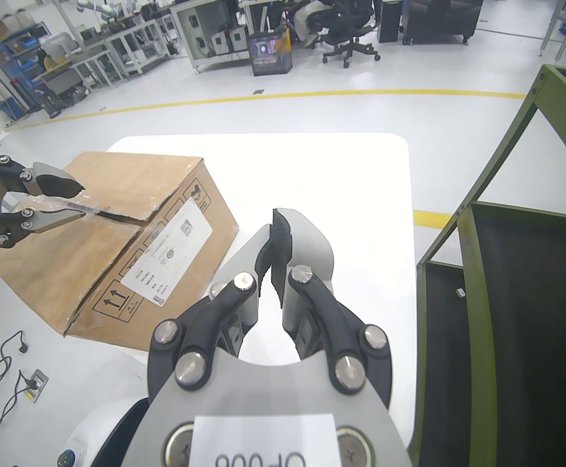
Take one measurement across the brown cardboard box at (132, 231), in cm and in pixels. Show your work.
Physical size ≈ 23.8 cm
Edge pixels: (57, 331), (190, 157)
Size in pixels = sqrt((190 - 57)^2 + (331 - 157)^2) = 219 px
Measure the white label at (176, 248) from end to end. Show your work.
Physical size ≈ 12.9 cm
Edge pixels: (140, 294), (203, 216)
Size in pixels = sqrt((203 - 140)^2 + (294 - 216)^2) = 100 px
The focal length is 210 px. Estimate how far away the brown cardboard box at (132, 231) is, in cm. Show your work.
Depth = focal length * physical size / size in pixels = 210 * 23.8 / 219 = 22.8 cm
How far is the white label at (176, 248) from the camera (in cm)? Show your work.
Depth = focal length * physical size / size in pixels = 210 * 12.9 / 100 = 27.1 cm
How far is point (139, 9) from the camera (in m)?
3.598
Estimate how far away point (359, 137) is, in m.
0.501
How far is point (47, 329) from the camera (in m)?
1.026
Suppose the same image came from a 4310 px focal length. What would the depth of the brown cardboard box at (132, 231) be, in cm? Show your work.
Depth = focal length * physical size / size in pixels = 4310 * 23.8 / 219 = 468.4 cm
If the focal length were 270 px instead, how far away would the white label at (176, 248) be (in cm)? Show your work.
Depth = focal length * physical size / size in pixels = 270 * 12.9 / 100 = 34.8 cm
